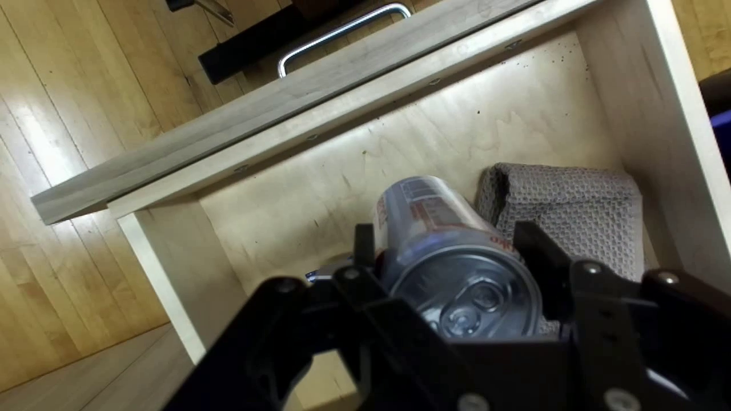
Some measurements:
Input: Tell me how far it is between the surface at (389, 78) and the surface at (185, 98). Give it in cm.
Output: 96.2
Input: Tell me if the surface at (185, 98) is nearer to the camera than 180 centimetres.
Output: Yes.
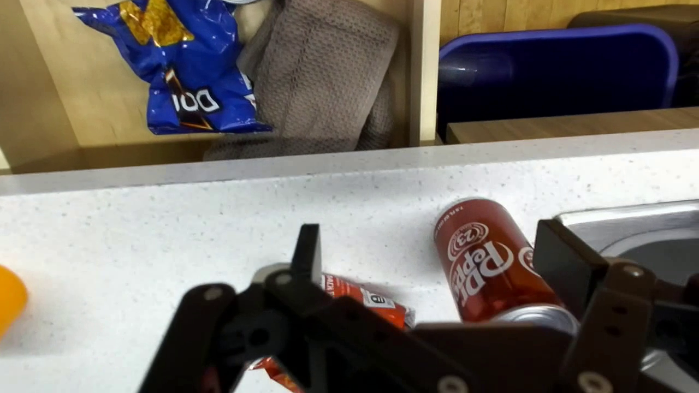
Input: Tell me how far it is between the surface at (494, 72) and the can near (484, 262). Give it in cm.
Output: 54.6
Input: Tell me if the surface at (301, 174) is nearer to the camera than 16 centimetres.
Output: No.
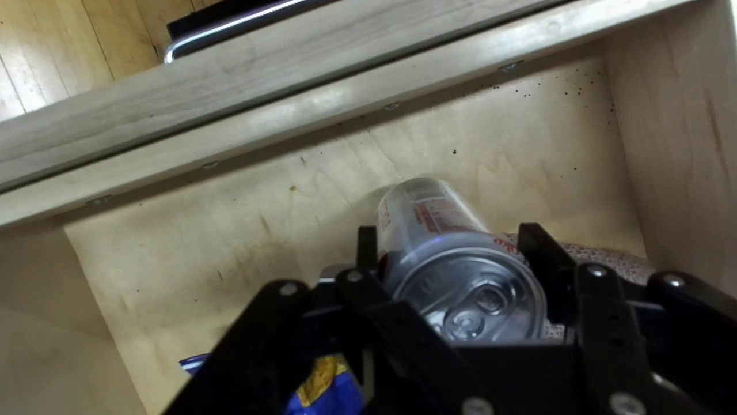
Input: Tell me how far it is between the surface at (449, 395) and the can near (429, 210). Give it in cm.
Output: 10.9
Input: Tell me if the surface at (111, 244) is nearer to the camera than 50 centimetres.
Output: Yes.
